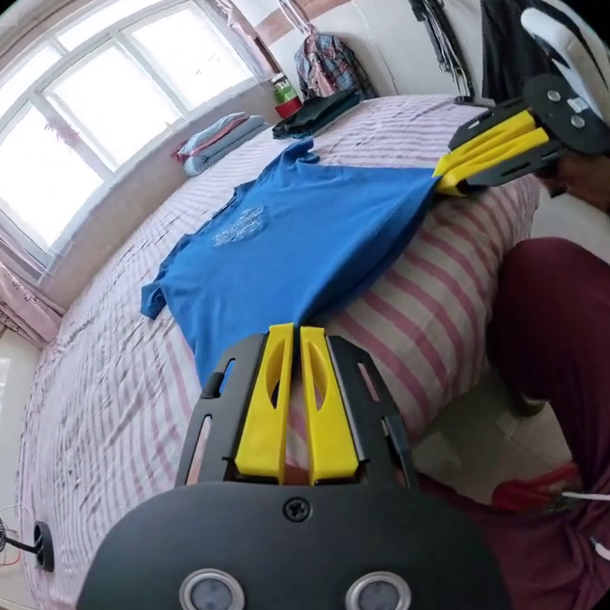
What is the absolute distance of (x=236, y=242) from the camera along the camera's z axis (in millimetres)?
637

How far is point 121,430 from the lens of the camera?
420 mm

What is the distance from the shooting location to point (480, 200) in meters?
0.352

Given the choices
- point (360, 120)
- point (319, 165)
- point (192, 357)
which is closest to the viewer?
point (192, 357)

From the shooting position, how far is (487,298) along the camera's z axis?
0.340 m

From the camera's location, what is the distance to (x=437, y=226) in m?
0.357

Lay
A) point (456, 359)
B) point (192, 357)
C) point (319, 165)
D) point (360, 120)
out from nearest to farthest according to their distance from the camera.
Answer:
point (456, 359) → point (192, 357) → point (319, 165) → point (360, 120)

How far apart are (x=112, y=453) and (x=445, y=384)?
748 millimetres

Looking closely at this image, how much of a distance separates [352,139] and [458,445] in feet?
4.167

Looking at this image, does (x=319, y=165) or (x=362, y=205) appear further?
(x=319, y=165)

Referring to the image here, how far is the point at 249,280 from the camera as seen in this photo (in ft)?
1.633

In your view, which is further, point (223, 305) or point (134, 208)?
point (134, 208)

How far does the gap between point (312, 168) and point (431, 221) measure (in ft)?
1.569

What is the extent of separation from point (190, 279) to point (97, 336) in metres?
0.734

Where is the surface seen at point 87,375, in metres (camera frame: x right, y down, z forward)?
(-0.896, 0.269, 0.684)

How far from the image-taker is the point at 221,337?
43.1 centimetres

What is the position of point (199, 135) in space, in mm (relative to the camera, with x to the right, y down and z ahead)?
(-953, -1624, 1781)

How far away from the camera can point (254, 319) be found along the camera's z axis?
41.9cm

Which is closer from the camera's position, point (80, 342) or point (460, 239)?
point (460, 239)

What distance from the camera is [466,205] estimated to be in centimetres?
35.7

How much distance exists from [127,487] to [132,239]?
2.142m

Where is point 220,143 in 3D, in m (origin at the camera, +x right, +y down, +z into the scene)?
(-0.744, -1.509, 1.820)

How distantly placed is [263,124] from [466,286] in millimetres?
2480
